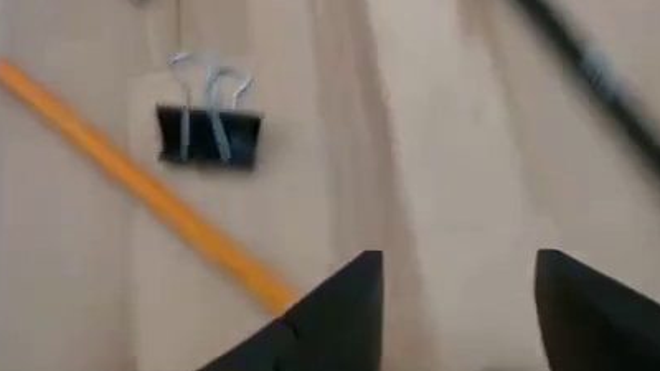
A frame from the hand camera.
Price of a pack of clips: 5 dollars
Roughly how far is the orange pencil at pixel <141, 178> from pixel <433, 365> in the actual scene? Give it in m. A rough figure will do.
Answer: 0.11 m
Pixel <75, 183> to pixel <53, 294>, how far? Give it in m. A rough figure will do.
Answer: 0.04 m
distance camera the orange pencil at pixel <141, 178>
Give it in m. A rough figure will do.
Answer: 0.19 m
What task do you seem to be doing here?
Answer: I seem to be moving my open gripper over a table with small stationery items on it, perhaps to pick one up.
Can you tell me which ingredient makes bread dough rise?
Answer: Yeast
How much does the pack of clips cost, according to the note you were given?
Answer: The pack of clips costs 5 dollars.
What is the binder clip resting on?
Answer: The binder clip is resting on a light wood-grained surface.
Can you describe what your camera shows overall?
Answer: The view is a blurry look down at a pale, wood-grained surface with a few small items on it. There is a long orange stick like a pencil, a binder clip, and a thin dark rod-like object. The dark fingers of a gripper show at the bottom.
